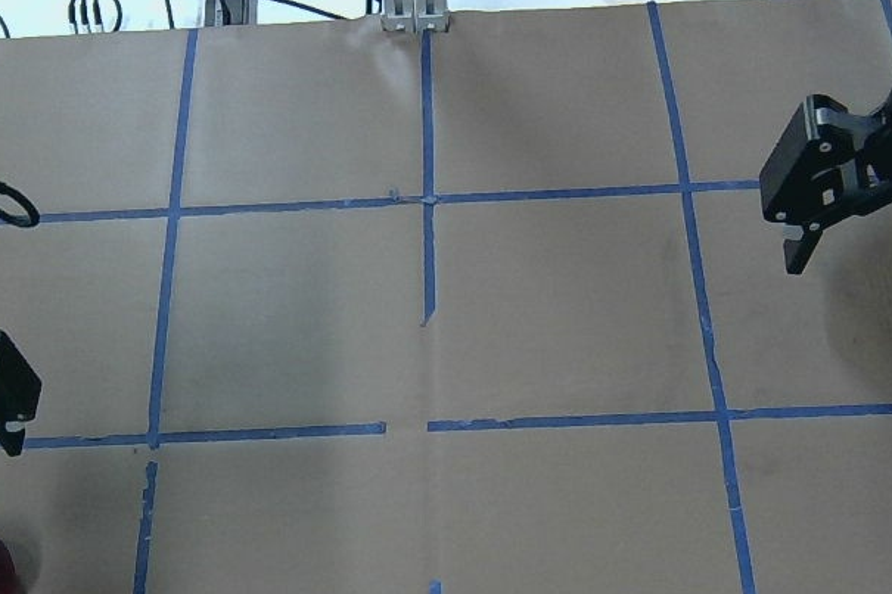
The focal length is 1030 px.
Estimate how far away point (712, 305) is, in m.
0.916
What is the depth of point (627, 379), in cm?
89.5
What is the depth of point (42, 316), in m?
0.953
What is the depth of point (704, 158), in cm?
98.5
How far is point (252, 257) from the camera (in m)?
0.965
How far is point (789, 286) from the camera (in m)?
0.921
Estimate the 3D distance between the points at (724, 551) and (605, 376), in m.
0.181
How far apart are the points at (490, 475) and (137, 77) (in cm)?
57.1
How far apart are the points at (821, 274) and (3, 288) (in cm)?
75.2
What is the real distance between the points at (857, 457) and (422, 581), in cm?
37.5
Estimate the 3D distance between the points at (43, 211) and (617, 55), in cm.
58.9
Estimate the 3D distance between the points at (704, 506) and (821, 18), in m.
0.554
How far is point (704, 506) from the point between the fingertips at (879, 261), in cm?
32.9
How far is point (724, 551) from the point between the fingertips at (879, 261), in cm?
33.6
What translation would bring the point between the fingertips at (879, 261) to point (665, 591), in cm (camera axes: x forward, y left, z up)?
26.7, 4.7, -21.4
